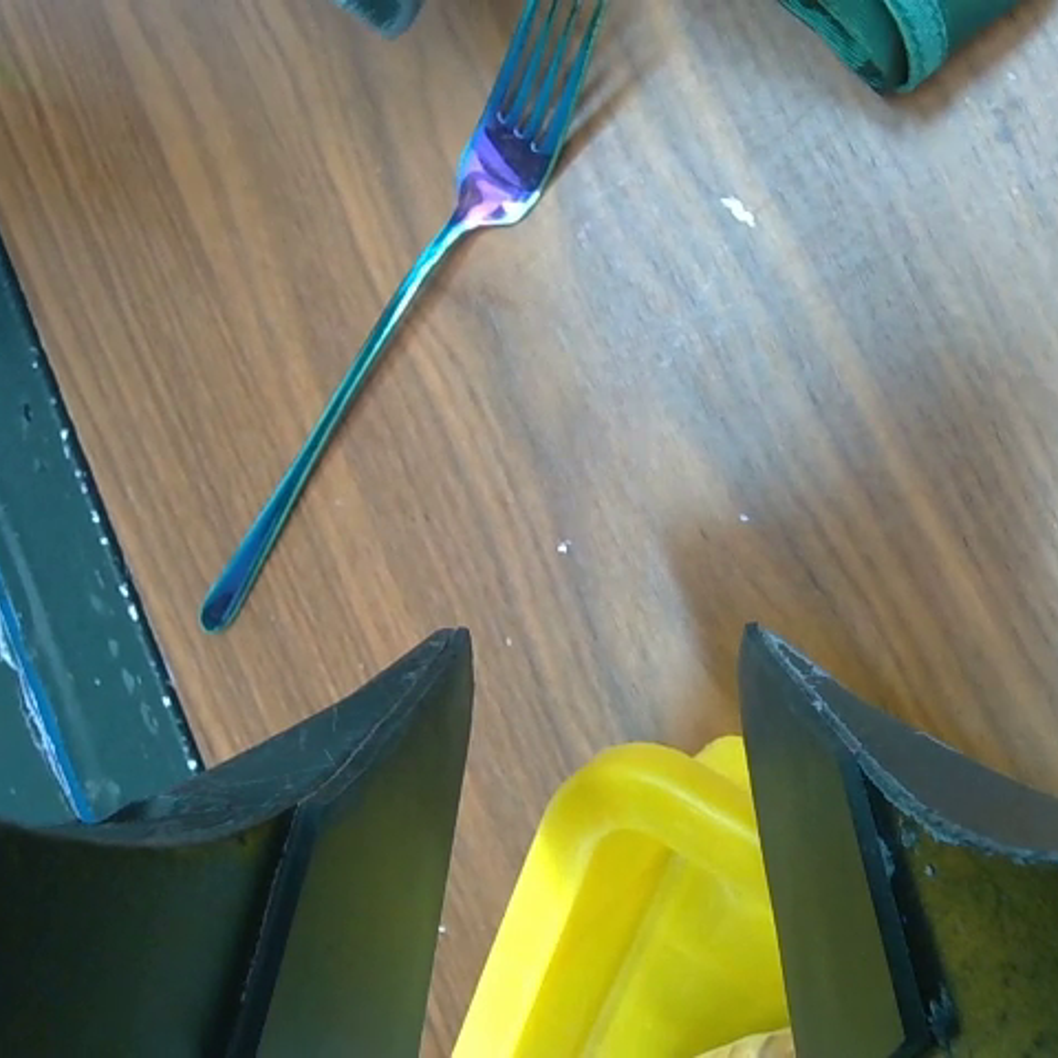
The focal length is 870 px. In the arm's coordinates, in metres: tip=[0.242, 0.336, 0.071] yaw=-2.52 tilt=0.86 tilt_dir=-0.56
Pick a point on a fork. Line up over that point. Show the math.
Fork: at (527, 120)
Going straight down, the gripper lands at: (706, 595)
Error right in the image ≈ -0.043 m
Error up in the image ≈ 0.112 m
Image right, in the arm's axes = (cos(yaw), sin(yaw)) = (cos(-2.52), sin(-2.52)) = (-0.813, -0.582)
Image up, in the arm's axes = (-sin(yaw), cos(yaw)) = (0.582, -0.813)
Move = error right × image right + error up × image up = -0.043 × (-0.813, -0.582) + 0.112 × (0.582, -0.813) = (0.100, -0.066) m
Goal = tip + move = (0.242, 0.336) + (0.100, -0.066) = (0.342, 0.270) m
Length of the move = √(0.100² + (-0.066)²) = 0.120 m
Already lined up (within 0.02 m)? 0.120 ≥ 0.02, so no
